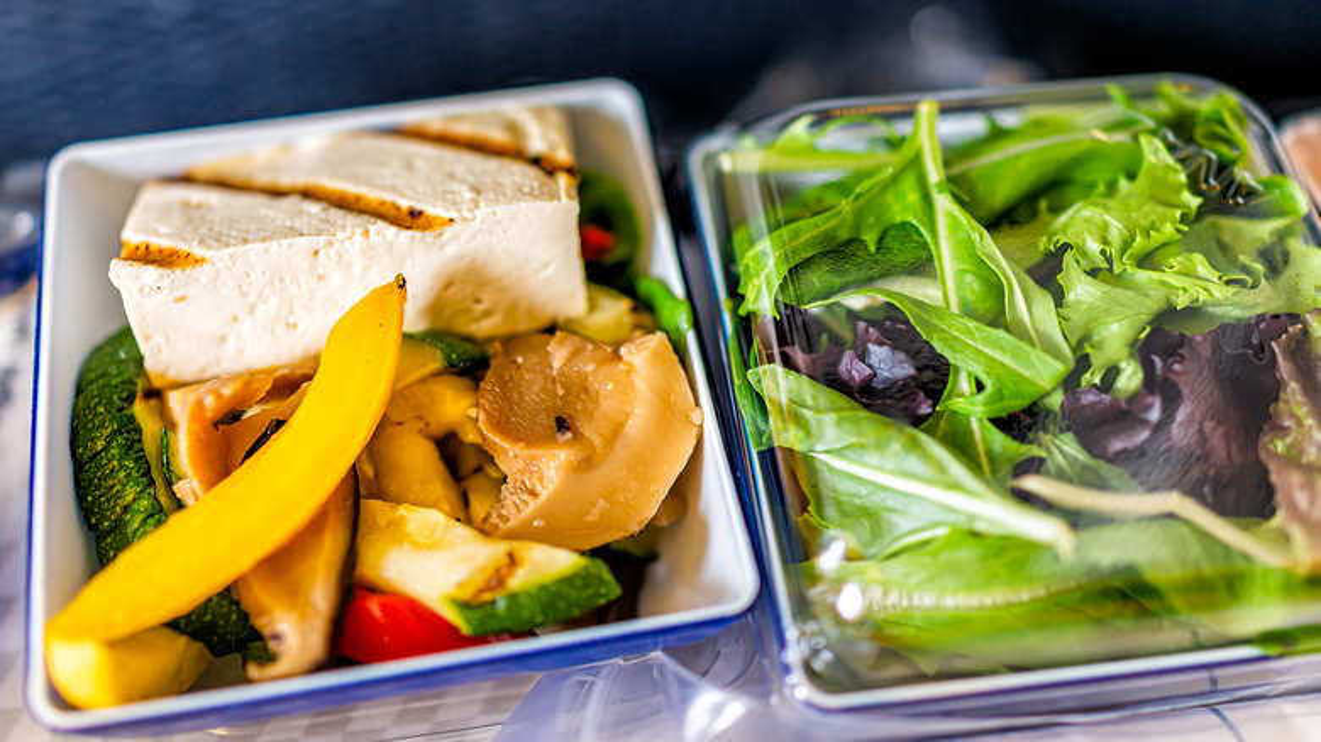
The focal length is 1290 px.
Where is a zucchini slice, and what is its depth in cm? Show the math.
Pixel: (134, 480)
Opposite edges: (83, 361), (215, 656)
Size in pixels = √((215 − 83)² + (656 − 361)²) = 323 px
True size ≈ 4.9 cm
Distance from the camera = focal length × true size / size in pixels = 1290 × 4.9 / 323 = 19.6 cm
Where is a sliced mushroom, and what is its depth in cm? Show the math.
Pixel: (583, 436)
Opposite edges: (493, 534), (668, 341)
Size in pixels = √((668 − 493)² + (534 − 341)²) = 261 px
True size ≈ 4.1 cm
Distance from the camera = focal length × true size / size in pixels = 1290 × 4.1 / 261 = 20.3 cm
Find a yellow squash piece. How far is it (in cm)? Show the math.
Pixel: (253, 490)
Opposite edges: (104, 639), (402, 276)
Size in pixels = √((402 − 104)² + (639 − 276)²) = 470 px
True size ≈ 6.7 cm
Distance from the camera = focal length × true size / size in pixels = 1290 × 6.7 / 470 = 18.4 cm
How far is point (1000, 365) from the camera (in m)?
0.19
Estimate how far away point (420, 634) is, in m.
0.19
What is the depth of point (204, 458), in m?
0.20
